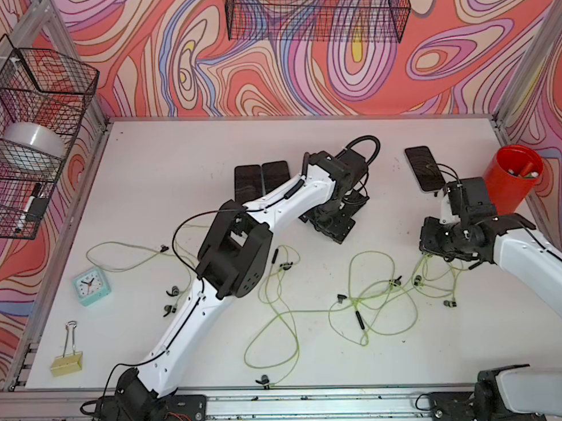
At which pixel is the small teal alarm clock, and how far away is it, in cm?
(93, 284), 89.3 cm
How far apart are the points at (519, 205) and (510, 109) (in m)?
0.343
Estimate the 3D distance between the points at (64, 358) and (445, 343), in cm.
75.2
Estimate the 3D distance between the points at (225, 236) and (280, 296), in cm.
33.1
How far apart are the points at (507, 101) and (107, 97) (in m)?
1.152
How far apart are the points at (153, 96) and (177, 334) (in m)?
0.752
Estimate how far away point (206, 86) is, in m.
1.186
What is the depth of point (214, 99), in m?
1.210
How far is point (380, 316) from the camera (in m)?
0.870
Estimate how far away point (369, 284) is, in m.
0.913
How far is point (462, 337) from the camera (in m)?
0.851
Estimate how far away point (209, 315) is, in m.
0.635
